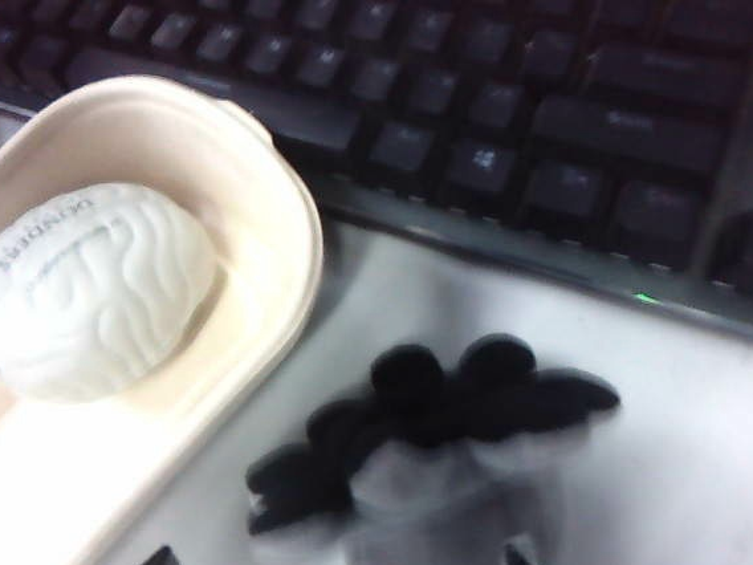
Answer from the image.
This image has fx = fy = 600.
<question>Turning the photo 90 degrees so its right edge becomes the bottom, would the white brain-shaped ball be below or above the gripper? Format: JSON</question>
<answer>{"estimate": "above"}</answer>
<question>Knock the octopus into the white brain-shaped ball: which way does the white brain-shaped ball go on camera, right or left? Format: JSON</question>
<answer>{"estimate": "left"}</answer>
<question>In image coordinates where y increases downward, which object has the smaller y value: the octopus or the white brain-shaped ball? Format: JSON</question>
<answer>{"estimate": "the white brain-shaped ball"}</answer>
